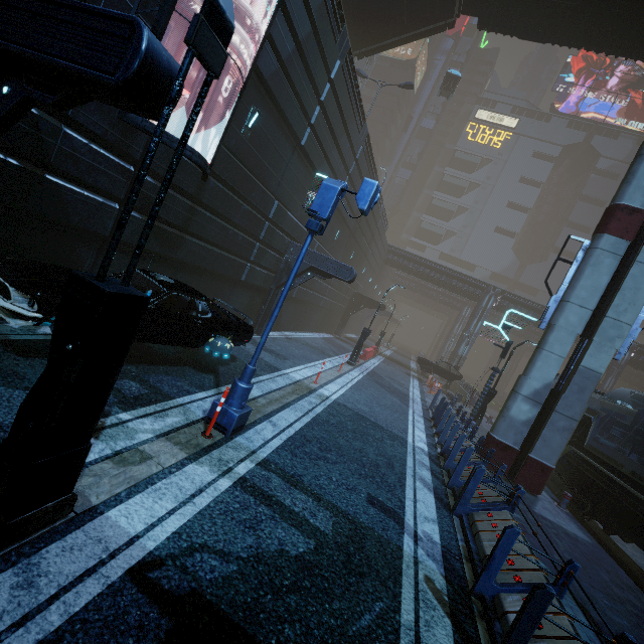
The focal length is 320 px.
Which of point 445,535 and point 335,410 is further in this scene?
point 335,410

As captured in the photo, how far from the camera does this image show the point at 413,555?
5254 mm

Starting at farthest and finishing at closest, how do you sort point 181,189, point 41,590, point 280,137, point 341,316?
point 341,316 > point 280,137 > point 181,189 > point 41,590

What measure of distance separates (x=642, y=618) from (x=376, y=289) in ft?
137

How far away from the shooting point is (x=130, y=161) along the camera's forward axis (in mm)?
7422

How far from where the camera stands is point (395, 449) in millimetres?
9555

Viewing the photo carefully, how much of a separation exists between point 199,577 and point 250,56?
1145 centimetres

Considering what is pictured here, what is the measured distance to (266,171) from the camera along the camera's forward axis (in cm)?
1202

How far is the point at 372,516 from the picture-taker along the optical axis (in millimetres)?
5793

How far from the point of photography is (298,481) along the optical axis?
5.80 metres

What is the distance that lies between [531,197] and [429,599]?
8627 cm

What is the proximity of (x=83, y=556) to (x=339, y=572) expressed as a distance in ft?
9.79

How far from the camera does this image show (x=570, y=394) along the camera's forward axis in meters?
11.0

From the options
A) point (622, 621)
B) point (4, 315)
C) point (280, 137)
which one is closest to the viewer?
point (4, 315)

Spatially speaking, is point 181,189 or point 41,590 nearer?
point 41,590

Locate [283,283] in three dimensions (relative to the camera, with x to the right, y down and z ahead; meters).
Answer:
(-1.90, -1.90, 15.77)

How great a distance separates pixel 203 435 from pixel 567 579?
19.6ft

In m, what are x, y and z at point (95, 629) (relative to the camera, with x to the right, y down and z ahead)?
(-1.84, 2.49, 2.61)

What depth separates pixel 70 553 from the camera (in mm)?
3053

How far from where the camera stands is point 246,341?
28.9ft

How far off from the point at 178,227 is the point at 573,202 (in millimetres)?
89542

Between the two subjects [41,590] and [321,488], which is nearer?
[41,590]

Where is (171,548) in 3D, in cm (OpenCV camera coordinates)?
(-166, 250, 354)
